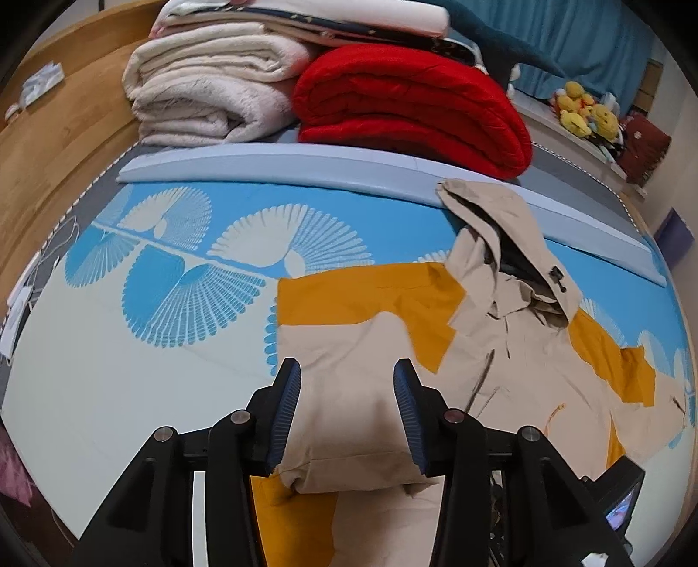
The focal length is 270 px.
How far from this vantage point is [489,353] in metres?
0.305

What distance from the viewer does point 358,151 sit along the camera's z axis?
0.510 m

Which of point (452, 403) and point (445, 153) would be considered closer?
point (452, 403)

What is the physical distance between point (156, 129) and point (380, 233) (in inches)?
29.89

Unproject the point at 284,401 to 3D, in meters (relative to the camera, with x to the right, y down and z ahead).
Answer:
(-0.023, 0.039, 0.093)

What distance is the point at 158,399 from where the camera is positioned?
256 millimetres

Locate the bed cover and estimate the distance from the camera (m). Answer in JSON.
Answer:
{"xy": [131, 349], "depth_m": 0.283}

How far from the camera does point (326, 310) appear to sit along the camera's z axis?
0.328 meters

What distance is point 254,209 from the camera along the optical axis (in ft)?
1.458

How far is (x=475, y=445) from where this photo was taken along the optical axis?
0.064 meters

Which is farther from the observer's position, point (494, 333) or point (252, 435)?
point (494, 333)

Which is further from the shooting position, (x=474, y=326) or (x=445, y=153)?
(x=445, y=153)

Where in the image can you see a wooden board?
[57, 144]

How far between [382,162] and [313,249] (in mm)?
255

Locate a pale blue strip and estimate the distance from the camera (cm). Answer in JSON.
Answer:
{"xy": [279, 162], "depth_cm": 48.4}

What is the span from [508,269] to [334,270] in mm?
282

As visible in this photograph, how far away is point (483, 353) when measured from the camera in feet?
0.997

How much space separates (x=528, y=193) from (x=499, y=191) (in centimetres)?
16.5

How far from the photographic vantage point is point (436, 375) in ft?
0.930

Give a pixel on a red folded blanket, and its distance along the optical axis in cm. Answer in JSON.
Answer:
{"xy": [410, 105], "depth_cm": 44.2}

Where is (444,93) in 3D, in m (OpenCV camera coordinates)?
(0.188, -0.394, 0.387)
